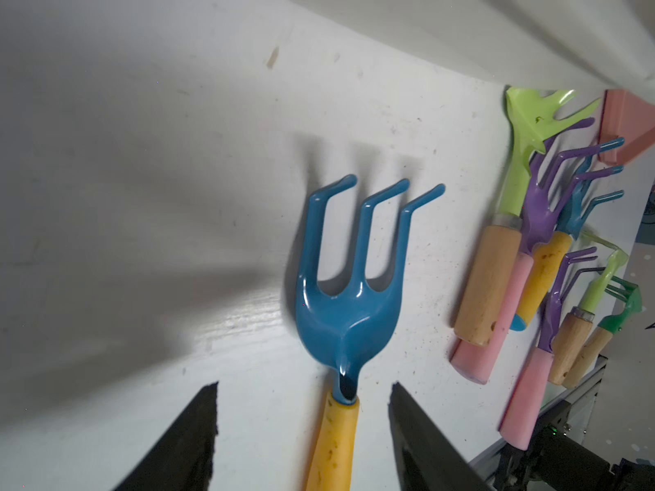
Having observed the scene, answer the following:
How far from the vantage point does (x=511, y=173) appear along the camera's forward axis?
20.5 centimetres

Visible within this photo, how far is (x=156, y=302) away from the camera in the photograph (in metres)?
0.095

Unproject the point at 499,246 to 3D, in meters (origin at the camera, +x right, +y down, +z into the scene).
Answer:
(0.117, 0.001, 0.201)

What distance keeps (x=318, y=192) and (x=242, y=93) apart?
0.046 metres

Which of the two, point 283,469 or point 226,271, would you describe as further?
point 283,469

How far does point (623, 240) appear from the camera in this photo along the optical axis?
0.461m

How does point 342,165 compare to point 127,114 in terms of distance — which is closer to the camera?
point 127,114

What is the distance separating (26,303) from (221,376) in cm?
7.1

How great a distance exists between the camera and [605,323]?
408 millimetres

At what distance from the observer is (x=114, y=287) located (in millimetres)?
86

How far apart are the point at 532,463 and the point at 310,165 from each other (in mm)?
480

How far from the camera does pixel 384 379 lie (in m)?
0.186

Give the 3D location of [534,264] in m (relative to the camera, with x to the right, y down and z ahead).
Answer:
(0.180, 0.015, 0.259)

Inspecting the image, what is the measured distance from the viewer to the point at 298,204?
11.8cm

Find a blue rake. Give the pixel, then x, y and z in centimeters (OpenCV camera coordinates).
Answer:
(345,305), at (0.8, 2.8, 14.1)

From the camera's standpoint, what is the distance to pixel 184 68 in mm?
83

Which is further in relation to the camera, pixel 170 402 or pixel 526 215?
pixel 526 215

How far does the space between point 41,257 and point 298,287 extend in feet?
0.290
